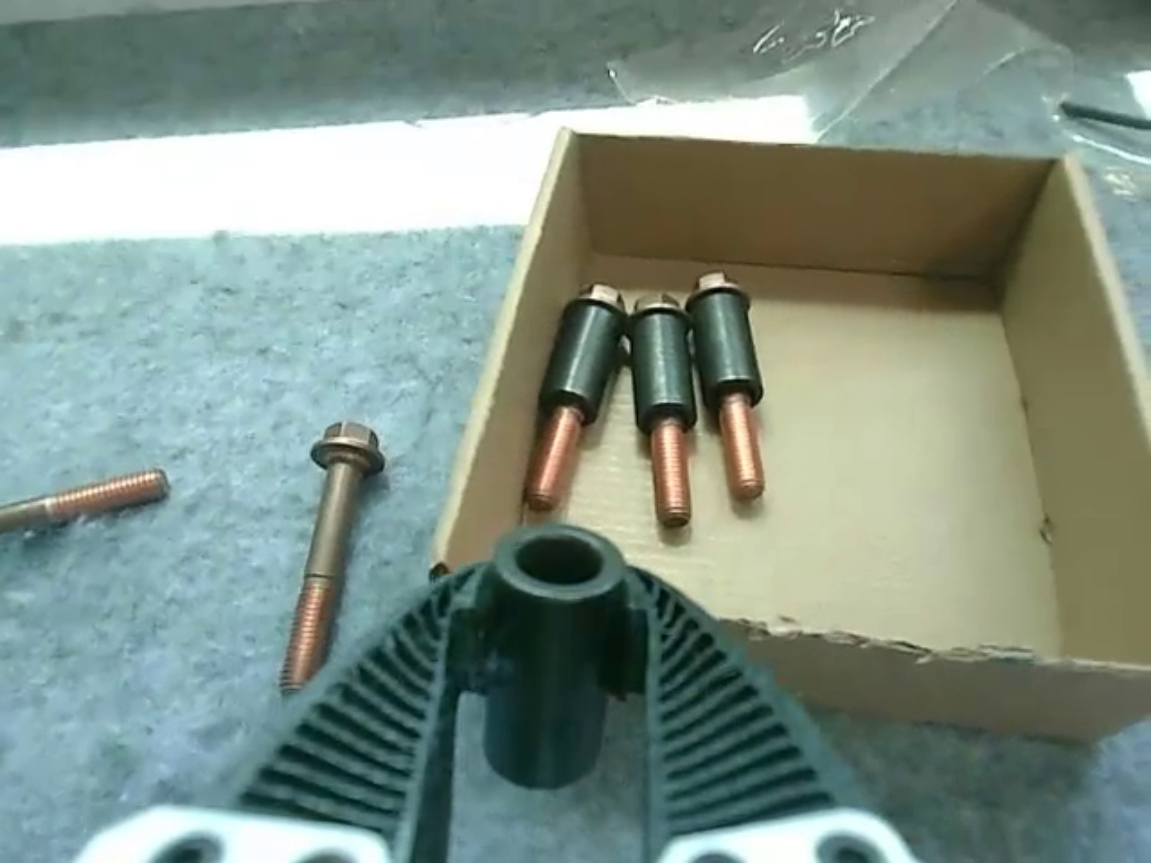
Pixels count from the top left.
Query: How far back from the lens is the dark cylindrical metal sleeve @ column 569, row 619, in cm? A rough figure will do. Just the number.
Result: 10
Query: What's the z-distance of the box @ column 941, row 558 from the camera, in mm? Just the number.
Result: 217
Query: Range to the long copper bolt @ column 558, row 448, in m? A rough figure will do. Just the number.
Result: 0.23
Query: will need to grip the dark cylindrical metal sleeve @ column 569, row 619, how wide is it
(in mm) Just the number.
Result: 15
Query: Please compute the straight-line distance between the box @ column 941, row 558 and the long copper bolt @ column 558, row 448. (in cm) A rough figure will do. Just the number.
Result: 11
